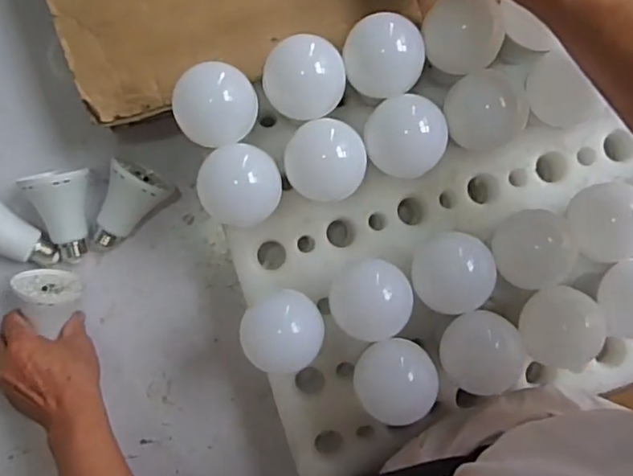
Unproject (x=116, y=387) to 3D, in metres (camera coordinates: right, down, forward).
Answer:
(-0.200, 0.150, 0.595)

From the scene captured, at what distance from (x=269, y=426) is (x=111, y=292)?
21.1cm

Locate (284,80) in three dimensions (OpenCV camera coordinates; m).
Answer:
(-0.025, -0.123, 0.466)

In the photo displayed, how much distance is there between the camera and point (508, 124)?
0.479m

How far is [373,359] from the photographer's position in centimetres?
47.7

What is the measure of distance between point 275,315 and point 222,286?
15.3cm

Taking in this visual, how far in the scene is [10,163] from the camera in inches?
23.69

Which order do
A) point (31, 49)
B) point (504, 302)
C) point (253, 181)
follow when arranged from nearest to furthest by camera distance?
point (253, 181)
point (504, 302)
point (31, 49)

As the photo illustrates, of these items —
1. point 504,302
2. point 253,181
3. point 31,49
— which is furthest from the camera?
point 31,49

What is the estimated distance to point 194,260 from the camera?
612 millimetres

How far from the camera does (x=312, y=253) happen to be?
1.795 ft

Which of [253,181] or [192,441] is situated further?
[192,441]

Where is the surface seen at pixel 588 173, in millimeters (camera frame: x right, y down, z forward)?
(257, -61, 564)

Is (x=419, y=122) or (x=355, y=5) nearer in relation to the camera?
(x=419, y=122)

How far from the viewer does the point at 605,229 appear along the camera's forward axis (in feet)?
1.573

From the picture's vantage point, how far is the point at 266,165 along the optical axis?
0.473 meters

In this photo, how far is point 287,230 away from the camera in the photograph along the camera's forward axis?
542 millimetres

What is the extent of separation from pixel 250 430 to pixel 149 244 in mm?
217

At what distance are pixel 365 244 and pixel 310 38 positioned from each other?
0.182m

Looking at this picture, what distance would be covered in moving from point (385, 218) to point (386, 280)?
0.321ft

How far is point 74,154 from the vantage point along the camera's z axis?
595 millimetres

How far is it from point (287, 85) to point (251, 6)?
0.355ft

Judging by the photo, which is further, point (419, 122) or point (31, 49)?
point (31, 49)
